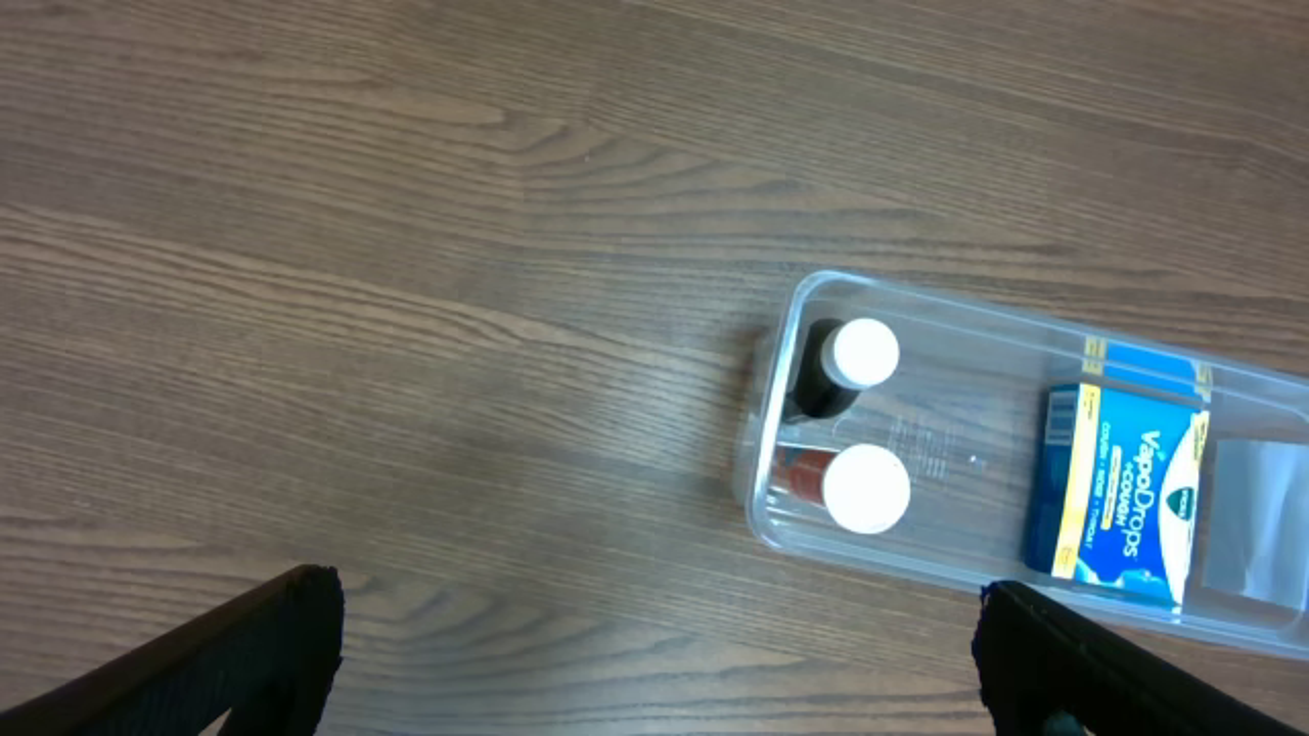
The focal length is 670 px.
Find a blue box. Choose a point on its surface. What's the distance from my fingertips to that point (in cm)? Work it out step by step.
Where the fingertips would meet: at (650, 604), depth ≈ 9.5 cm
Blue box: at (1115, 508), depth ≈ 37.2 cm
Forward = object depth - fingertip depth = 37.2 - 9.5 = 27.7 cm
Right of the fingertips ≈ 26.0 cm
Down from the fingertips ≈ 4.4 cm
Total distance = √(forward² + right² + down²) = √(27.7² + 26.0² + 4.4²) = 38.2 cm
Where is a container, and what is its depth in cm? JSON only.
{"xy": [952, 411], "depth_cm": 40.9}
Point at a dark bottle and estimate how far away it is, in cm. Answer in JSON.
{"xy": [851, 348], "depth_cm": 28.7}
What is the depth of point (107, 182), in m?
0.376
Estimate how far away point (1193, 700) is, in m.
0.062
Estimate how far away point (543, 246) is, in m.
0.396
